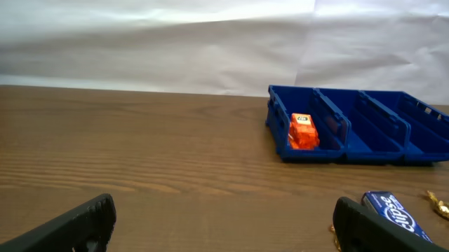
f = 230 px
Please report the distance between the fingertips and the blue tray seen at (379, 127).
(1) 43.9 centimeters
(2) 94.9 centimeters
Answer: 1
How far forward until the jaws are level with the gold candy seen at (437, 206)?
(1) 8.6 centimeters
(2) 82.9 centimeters
(3) 18.2 centimeters
(4) 38.9 centimeters
Answer: 3
After going 12 centimeters forward, am I still short of the orange pack seen at (303, 133)?
(1) No
(2) Yes
Answer: 2
